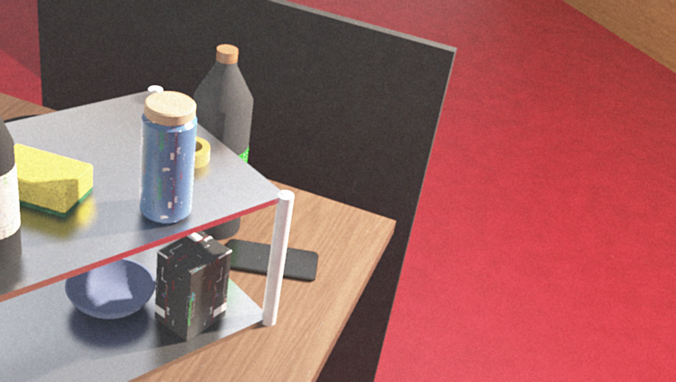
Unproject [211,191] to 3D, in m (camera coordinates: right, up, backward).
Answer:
(-0.159, -0.001, -1.057)

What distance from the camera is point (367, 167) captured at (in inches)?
62.88

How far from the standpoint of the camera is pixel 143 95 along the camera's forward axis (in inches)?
48.66

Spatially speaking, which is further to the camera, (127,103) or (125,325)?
(127,103)

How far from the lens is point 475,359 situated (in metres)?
2.097

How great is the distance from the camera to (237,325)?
1.166 metres

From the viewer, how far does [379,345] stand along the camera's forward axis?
5.930 ft

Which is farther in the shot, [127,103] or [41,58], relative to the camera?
[41,58]

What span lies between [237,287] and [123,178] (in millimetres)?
269

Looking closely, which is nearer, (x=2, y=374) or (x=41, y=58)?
(x=2, y=374)

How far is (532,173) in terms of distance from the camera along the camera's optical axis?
2915 mm

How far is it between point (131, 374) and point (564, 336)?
1451mm

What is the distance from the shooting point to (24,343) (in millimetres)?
1080

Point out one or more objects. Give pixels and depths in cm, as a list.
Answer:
- sponge [51,181]: 96.0 cm
- box [191,284]: 107.2 cm
- jar [167,157]: 93.1 cm
- phone [258,260]: 129.3 cm

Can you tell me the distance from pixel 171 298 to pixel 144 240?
0.573 ft

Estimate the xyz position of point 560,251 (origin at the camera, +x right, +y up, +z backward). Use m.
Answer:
(0.676, -0.183, -2.547)

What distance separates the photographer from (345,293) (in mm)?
1273

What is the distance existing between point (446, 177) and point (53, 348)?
189.0cm
